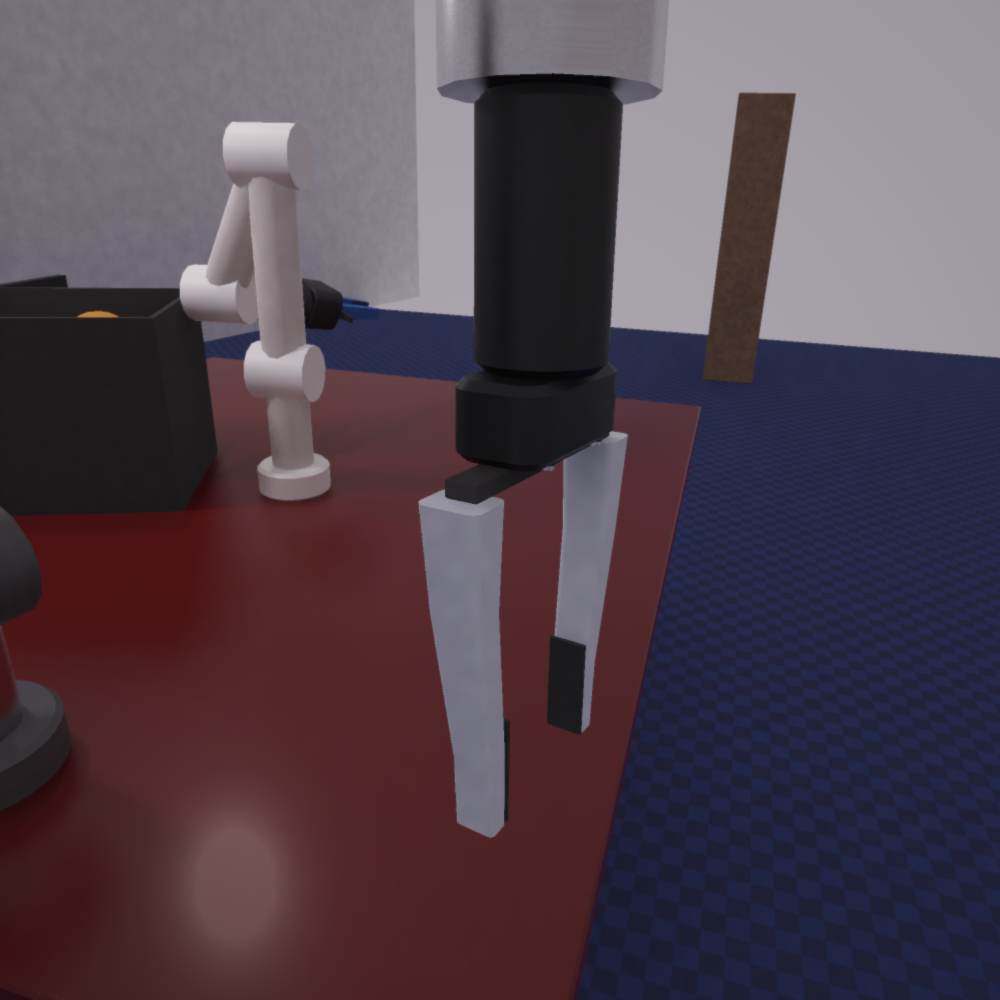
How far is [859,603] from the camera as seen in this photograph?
1.985 meters

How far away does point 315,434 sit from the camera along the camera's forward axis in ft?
3.838

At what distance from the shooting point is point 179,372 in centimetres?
91.6

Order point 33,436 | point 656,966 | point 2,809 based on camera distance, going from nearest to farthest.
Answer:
point 2,809
point 33,436
point 656,966

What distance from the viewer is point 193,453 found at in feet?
3.173

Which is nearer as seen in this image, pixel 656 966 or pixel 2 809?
pixel 2 809

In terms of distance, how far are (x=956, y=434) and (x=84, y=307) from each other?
3285 mm

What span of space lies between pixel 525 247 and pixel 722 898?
3.978ft

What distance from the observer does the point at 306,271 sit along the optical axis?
5.024m

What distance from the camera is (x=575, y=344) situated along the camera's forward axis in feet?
0.754

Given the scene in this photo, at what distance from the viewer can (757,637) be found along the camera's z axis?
6.013 feet

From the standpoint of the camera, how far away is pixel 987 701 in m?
1.633

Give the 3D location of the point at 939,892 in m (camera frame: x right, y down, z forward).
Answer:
(0.664, 0.593, 1.201)

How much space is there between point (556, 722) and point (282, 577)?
20.10 inches

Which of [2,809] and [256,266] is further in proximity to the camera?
[256,266]

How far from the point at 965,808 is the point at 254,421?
1346mm

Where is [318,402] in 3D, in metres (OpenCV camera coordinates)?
(-0.301, -0.162, 1.319)

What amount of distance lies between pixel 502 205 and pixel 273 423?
75.3cm

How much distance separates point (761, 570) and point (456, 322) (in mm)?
3464

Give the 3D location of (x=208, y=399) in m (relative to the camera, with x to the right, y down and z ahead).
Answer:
(-0.385, -0.133, 1.050)

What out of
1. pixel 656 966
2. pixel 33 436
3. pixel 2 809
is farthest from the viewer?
pixel 656 966

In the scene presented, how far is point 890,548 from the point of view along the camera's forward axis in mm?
2273

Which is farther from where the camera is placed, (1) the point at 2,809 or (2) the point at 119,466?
(2) the point at 119,466
